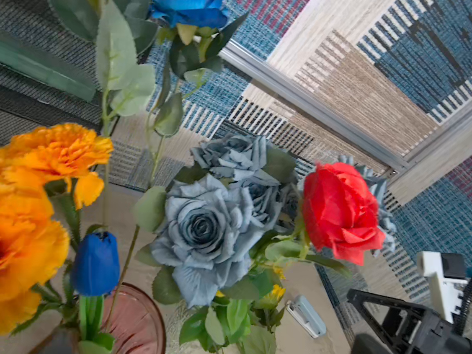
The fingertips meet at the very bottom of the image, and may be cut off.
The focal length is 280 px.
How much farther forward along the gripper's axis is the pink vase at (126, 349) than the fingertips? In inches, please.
About 5.0 inches along the axis.
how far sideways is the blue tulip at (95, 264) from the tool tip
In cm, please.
8.2 centimeters left or so.
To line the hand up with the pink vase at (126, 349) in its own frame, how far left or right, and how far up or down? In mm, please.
The gripper should go 96 millimeters left and 182 millimeters down.
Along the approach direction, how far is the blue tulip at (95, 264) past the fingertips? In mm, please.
Approx. 83 millimeters.
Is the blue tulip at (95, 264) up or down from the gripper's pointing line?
You'd move down.
